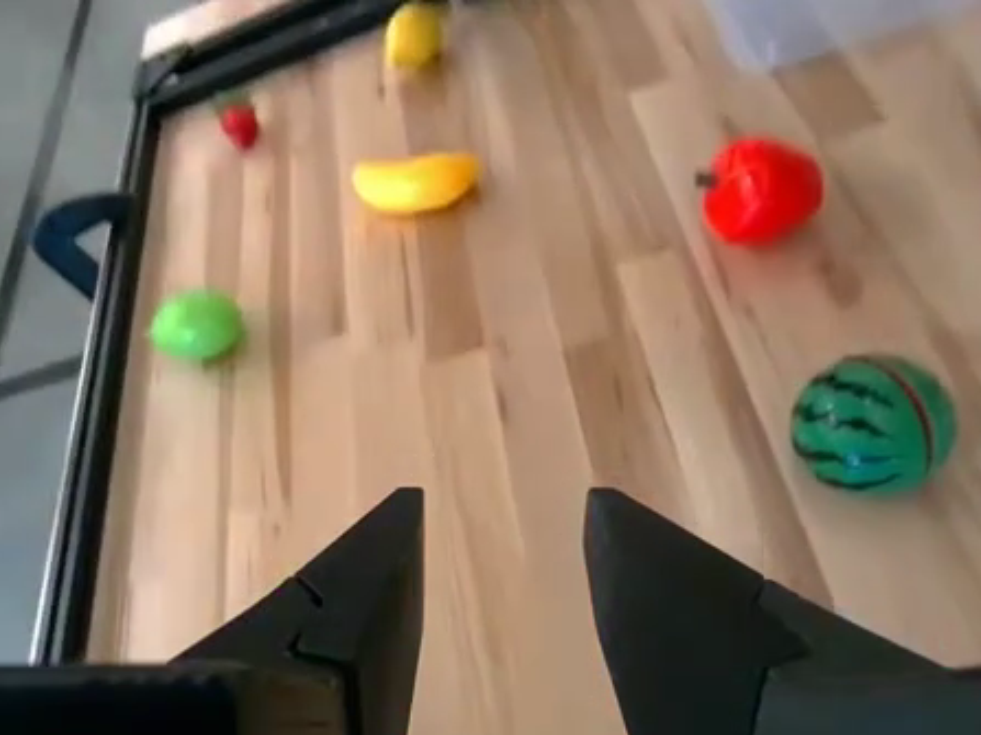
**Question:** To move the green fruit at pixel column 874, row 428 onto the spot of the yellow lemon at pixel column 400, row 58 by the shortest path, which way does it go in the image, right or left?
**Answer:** left

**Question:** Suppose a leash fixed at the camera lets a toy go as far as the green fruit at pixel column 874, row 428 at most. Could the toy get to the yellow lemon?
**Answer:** no

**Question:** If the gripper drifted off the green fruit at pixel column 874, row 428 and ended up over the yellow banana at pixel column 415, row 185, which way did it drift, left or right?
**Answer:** left

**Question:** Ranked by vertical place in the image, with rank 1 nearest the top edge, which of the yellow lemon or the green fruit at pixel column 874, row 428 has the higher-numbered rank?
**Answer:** the green fruit

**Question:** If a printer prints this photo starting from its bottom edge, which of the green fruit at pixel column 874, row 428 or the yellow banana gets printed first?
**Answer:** the green fruit

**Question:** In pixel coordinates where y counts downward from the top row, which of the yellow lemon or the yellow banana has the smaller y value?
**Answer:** the yellow lemon

